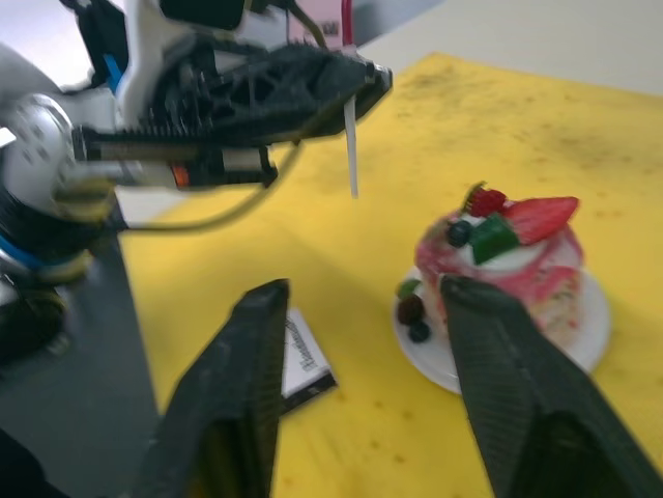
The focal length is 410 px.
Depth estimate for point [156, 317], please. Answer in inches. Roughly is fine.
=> 14 in
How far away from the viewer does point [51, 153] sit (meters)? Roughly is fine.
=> 0.22 m
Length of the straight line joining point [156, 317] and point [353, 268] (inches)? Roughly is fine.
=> 7 in
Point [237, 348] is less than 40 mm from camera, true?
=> no
